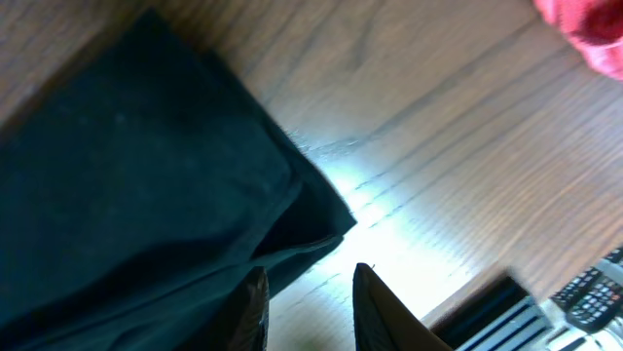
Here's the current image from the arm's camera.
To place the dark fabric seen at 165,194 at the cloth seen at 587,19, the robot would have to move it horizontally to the right in the image.
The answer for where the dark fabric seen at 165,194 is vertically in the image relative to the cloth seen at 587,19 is down.
